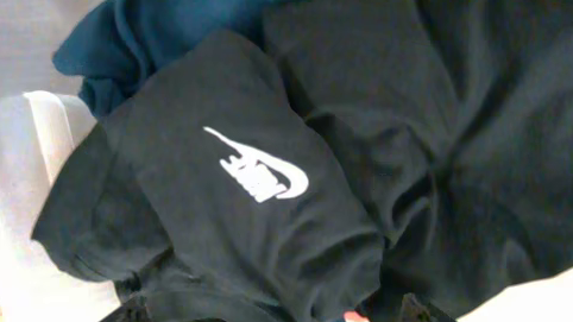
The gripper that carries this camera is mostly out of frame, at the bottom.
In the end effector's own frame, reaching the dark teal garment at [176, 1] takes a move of 5.8 cm to the left, 6.7 cm up and 17.0 cm forward.
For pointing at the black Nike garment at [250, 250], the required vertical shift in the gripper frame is down.
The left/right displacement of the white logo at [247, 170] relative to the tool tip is 1.3 cm to the left.
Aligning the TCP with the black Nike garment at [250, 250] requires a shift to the left.
